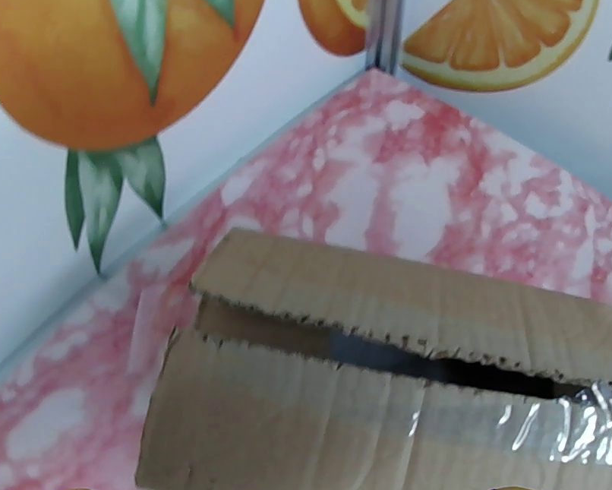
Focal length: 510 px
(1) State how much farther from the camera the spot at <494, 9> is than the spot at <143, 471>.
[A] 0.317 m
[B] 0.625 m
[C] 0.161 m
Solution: [A]
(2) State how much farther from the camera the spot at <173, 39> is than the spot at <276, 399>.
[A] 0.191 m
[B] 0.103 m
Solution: [A]
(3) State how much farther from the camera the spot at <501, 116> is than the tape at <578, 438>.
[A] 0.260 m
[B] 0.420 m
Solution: [B]
